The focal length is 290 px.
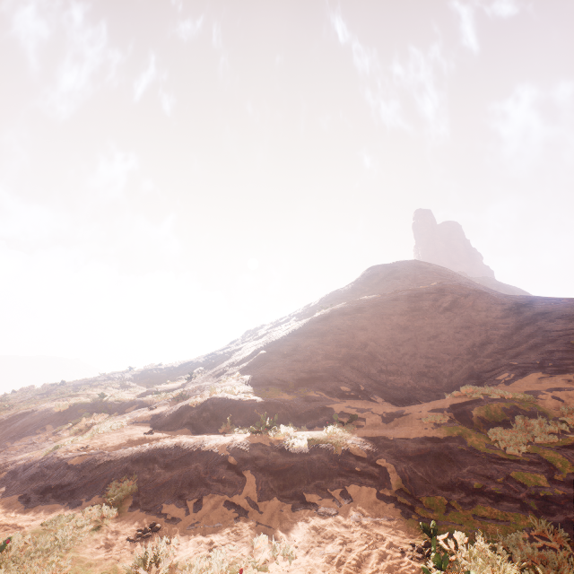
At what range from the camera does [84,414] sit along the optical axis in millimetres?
15250

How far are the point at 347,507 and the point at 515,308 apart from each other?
48.1ft

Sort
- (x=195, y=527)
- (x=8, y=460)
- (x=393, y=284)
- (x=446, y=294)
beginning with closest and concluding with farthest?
(x=195, y=527), (x=8, y=460), (x=446, y=294), (x=393, y=284)

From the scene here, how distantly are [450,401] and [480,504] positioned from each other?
3728 mm

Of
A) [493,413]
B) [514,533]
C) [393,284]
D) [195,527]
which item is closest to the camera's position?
[514,533]

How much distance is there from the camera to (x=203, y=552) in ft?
15.1

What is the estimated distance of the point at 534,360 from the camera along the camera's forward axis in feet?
36.0

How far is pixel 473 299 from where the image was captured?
16.3 meters

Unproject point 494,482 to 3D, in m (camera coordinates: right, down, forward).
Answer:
(3.77, 3.56, 5.21)

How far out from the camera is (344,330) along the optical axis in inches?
654

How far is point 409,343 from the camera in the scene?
1503 centimetres

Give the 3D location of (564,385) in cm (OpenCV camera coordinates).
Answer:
(823, 291, 851)

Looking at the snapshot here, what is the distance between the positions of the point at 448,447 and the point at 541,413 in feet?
9.77

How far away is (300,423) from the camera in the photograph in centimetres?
983

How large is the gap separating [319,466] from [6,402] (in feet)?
98.0

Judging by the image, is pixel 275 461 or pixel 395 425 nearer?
pixel 275 461

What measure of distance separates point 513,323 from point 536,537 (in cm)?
1250

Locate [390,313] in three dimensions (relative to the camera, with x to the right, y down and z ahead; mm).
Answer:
(6125, 1564, 16969)

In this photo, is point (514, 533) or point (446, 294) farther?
point (446, 294)

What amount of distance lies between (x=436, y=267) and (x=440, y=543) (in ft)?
123

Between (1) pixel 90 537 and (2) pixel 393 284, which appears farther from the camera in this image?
(2) pixel 393 284

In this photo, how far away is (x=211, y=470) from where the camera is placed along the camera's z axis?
6805 millimetres

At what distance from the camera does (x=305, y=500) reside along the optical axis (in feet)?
18.3
